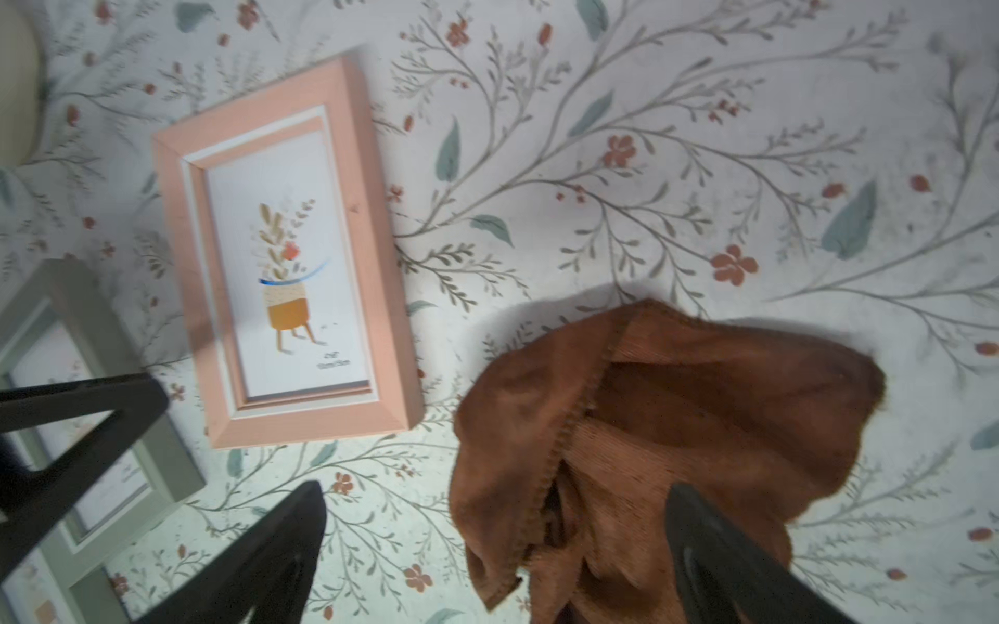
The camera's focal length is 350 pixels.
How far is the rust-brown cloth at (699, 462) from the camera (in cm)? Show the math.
Physical size ≈ 17.9 cm
Edges: (456, 462), (853, 462)
Apparent size = 853 - 456 = 397 px
Distance = focal length * physical size / apparent size = 350 * 17.9 / 397 = 15.8 cm
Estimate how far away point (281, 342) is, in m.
0.232
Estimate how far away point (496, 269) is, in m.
0.198
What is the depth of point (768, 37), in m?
0.158
